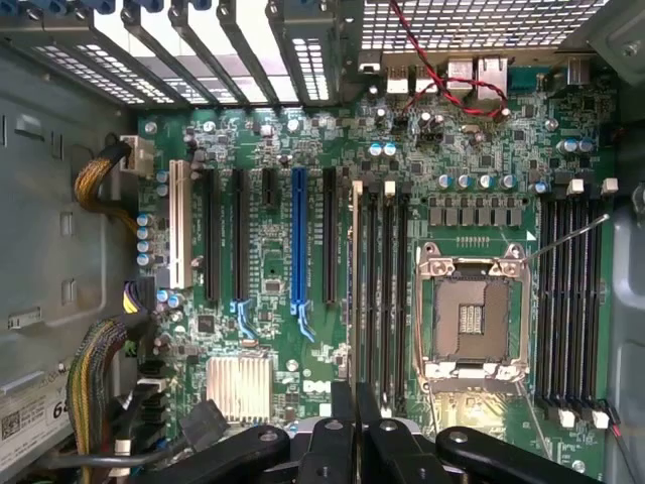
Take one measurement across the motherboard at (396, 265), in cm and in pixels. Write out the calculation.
Actual size ≈ 31.9 cm
Edges: (139, 256), (610, 274)
Size in pixels = √((610 − 139)² + (274 − 256)²) = 471 px
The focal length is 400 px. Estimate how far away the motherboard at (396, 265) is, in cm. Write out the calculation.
Distance from the camera = focal length × actual size / size in pixels = 400 × 31.9 / 471 = 27.1 cm
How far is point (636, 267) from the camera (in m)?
0.248
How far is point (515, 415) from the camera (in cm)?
27.0
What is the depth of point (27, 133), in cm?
19.3
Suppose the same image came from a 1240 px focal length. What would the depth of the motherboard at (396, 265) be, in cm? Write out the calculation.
Distance from the camera = focal length × actual size / size in pixels = 1240 × 31.9 / 471 = 84.0 cm
